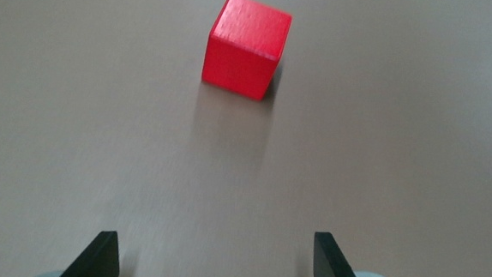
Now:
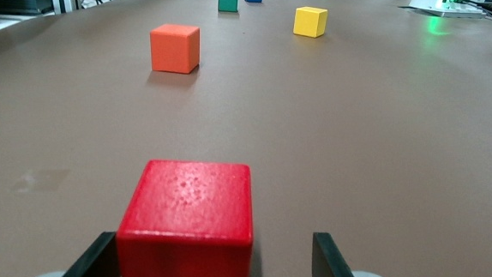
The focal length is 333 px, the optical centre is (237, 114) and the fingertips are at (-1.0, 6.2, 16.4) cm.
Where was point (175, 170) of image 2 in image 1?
[244, 5]
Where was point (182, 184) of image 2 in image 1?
[247, 15]
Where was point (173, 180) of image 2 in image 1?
[243, 11]
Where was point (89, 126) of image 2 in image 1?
out of view
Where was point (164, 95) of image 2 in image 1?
out of view
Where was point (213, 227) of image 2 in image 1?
[260, 45]
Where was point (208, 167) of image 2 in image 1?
[266, 9]
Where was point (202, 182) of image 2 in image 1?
[260, 17]
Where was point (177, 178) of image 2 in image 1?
[245, 11]
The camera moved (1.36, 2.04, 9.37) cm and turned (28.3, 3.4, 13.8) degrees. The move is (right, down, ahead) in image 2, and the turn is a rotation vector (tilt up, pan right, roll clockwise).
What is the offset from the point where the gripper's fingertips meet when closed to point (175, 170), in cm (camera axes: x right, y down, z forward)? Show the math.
In image 1: (244, 5)
Lens distortion: small
Corrected for the turn = (244, 5) rotated by (-28.3, -3.4, -13.8) degrees = (218, 176)
Disparity in x = 218 - 175 = 43 px
Pixels from centre = 218 - 237 = -19 px
Depth = (focal length * move right - pixels from centre * move ahead) / disparity = (333 * 1.36 - (-19) * 9.37) / 43 = (452.88 - (-178.03)) / 43 = 630.91 / 43 = 14.7 cm
Right of the camera = (x - centre x) * depth / focal length = (175 - 237) * 14.7 / 333 = -2.7 cm
Down from the camera = (y - centre y) * depth / focal length = (170 - 114) * 14.7 / 333 = 2.5 cm
Offset = (right, down, depth) - fingertips = (-2.7, 2.5, 14.7) - (-1.0, 6.2, 16.4) = (-1.7, -3.7, -1.7) cm
Between the fingers? no
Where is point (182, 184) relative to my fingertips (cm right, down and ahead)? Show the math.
In image 1: (247, 15)
Lens distortion: small
Corrected for the turn = (247, 15) rotated by (-28.3, -3.4, -13.8) degrees = (223, 185)
Disparity in x = 223 - 182 = 41 px
Pixels from centre = 223 - 237 = -14 px
Depth = (focal length * move right - pixels from centre * move ahead) / disparity = (333 * 1.36 - (-14) * 9.37) / 41 = (452.88 - (-131.18)) / 41 = 584.06 / 41 = 14.2 cm
Right of the camera = (x - centre x) * depth / focal length = (182 - 237) * 14.2 / 333 = -2.3 cm
Down from the camera = (y - centre y) * depth / focal length = (184 - 114) * 14.2 / 333 = 3.0 cm
Offset = (right, down, depth) - fingertips = (-2.3, 3.0, 14.2) - (-1.0, 6.2, 16.4) = (-1.3, -3.2, -2.2) cm
Between the fingers? no
